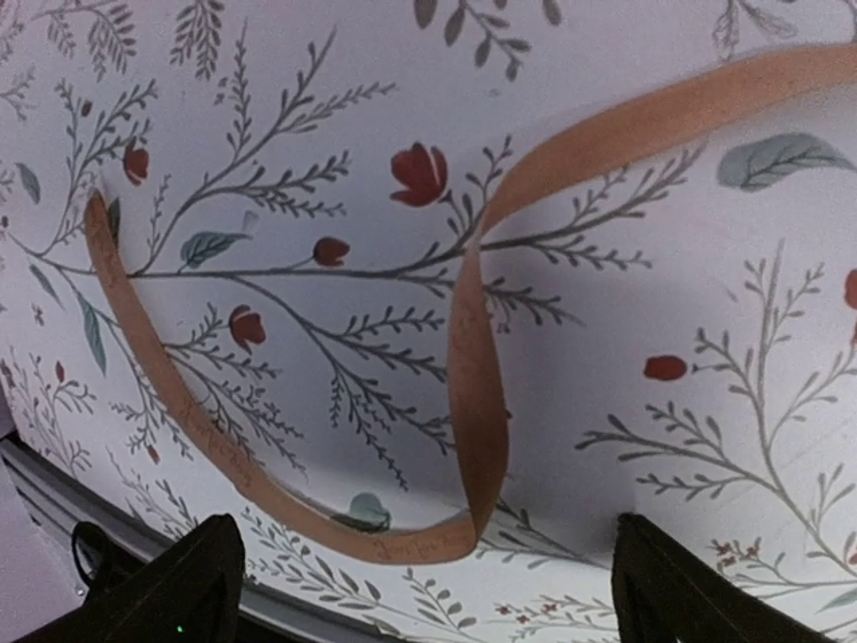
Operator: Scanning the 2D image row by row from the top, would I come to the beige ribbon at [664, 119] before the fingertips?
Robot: Yes
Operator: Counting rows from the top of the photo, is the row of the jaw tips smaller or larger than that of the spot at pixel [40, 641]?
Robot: Smaller
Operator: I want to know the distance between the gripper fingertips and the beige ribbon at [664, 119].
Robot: About 99 mm
